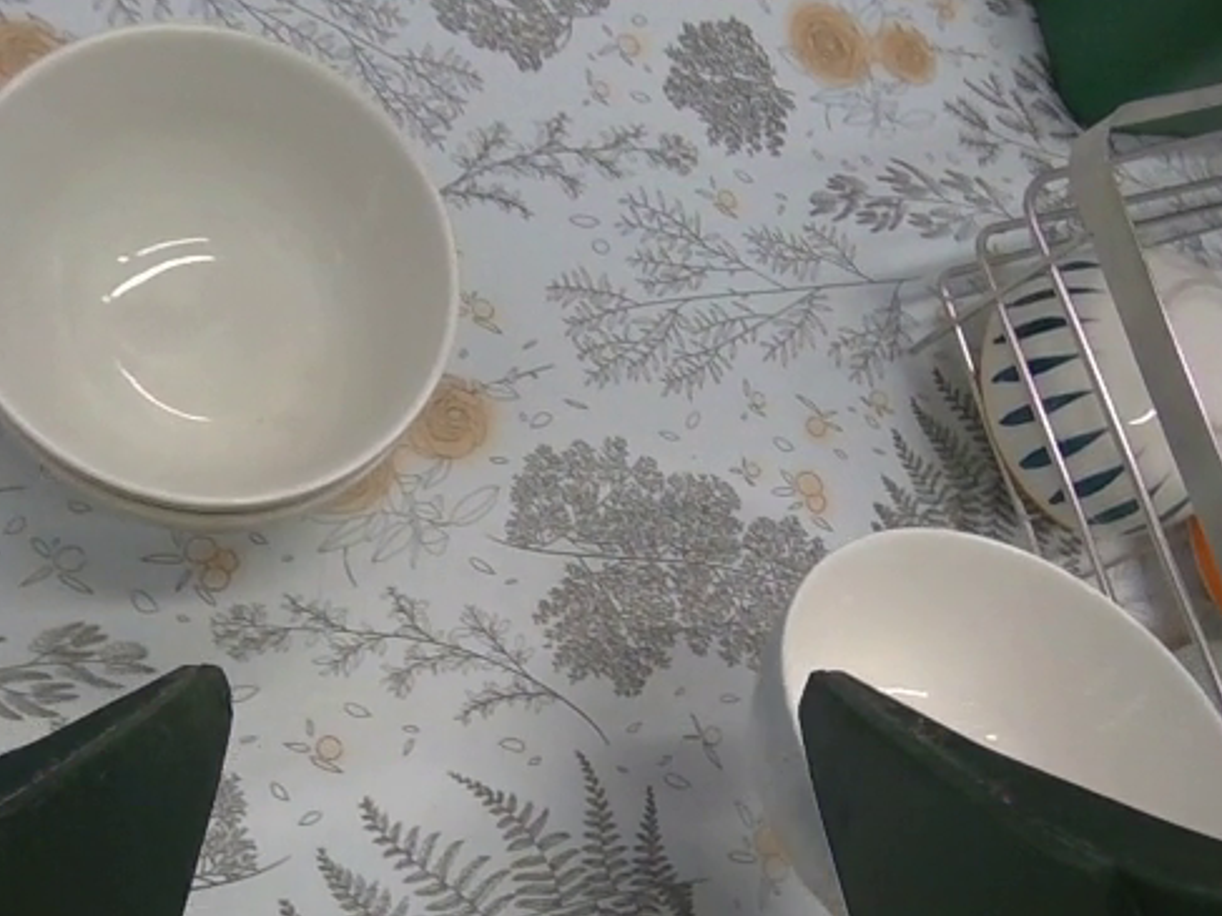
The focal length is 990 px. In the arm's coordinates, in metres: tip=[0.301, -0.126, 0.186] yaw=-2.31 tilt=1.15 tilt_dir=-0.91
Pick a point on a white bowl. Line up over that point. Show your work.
White bowl: pixel (199, 269)
Going straight down, the gripper lands at: (332, 752)
Offset right in the image ≈ -0.052 m
Offset up in the image ≈ 0.125 m
Image right, in the arm's axes = (cos(yaw), sin(yaw)) = (cos(-2.31), sin(-2.31)) = (-0.674, -0.739)
Image up, in the arm's axes = (-sin(yaw), cos(yaw)) = (0.739, -0.674)
Move = offset right · image right + offset up · image up = -0.052 · (-0.674, -0.739) + 0.125 · (0.739, -0.674) = (0.127, -0.046) m
Target = tip + move = (0.301, -0.126) + (0.127, -0.046) = (0.428, -0.172) m
Length of the move = √(0.127² + (-0.046)²) = 0.135 m
Lined up to begin with (within 0.02 m)? 0.135 ≥ 0.02, so no
